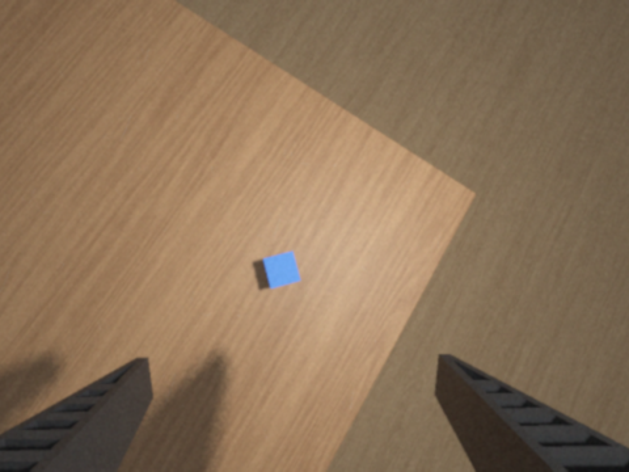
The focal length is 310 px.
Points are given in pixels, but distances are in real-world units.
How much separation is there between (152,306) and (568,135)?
1.727 m

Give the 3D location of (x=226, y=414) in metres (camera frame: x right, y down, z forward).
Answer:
(-0.097, 0.193, 0.327)

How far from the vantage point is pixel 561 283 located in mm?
1323

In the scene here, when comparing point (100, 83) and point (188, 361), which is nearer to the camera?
point (188, 361)

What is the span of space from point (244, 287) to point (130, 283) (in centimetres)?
12.5

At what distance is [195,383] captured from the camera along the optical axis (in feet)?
1.068

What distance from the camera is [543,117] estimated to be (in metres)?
1.417

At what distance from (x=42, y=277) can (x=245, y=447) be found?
0.937ft

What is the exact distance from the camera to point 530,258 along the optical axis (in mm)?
1314

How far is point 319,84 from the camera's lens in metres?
1.259

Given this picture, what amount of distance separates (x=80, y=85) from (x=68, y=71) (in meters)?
0.023

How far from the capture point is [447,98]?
4.430 feet

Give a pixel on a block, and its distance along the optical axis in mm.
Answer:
(281, 269), 326 mm

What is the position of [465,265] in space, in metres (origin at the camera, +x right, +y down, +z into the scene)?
(0.571, 0.115, 1.263)

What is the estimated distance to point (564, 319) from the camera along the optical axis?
130.4cm

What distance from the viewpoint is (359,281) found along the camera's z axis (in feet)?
1.224
